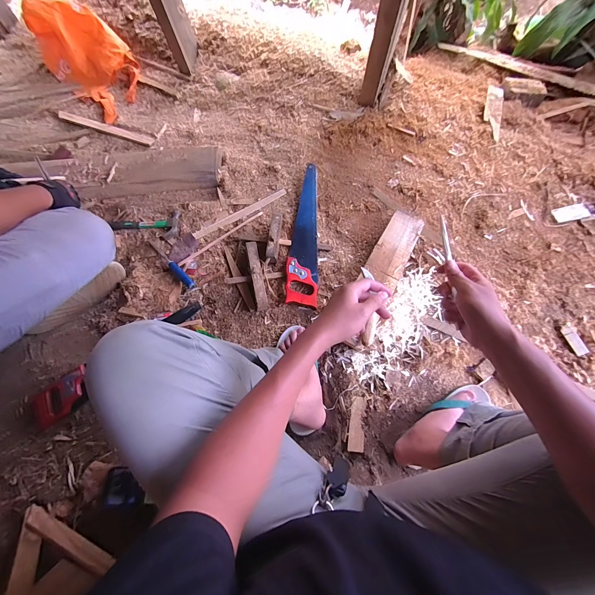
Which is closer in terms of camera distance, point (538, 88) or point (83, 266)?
point (83, 266)

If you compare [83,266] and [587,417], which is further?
[83,266]

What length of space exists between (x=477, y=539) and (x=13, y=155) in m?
1.543

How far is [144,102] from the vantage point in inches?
41.72

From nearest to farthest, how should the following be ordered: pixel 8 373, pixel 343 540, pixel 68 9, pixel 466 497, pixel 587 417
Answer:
pixel 343 540, pixel 587 417, pixel 466 497, pixel 8 373, pixel 68 9

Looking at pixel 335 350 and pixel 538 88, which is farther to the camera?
pixel 538 88

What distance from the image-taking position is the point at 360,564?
9.30 inches

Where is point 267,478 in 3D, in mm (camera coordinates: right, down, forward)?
(-36, 217, 341)

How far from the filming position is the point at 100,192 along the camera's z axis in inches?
35.30

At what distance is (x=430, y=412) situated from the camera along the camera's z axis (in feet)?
2.260

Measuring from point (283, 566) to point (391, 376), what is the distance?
0.549 m

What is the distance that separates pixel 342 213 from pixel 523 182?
1.834ft

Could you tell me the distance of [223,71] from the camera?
3.421 feet

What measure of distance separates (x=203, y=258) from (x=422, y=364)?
2.192 ft

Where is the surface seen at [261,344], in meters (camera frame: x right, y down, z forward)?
(-0.098, 0.128, 0.770)

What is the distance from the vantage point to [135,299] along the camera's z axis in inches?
30.90

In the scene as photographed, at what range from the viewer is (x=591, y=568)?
1.023 ft

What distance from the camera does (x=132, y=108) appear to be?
3.449 ft

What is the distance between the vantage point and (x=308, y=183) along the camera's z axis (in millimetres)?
871

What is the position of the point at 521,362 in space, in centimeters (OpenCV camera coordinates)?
(28.0, 8.1, 35.6)

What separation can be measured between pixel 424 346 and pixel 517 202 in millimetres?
531

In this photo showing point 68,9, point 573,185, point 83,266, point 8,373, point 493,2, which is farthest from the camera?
point 493,2

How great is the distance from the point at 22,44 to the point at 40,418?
4.564 feet
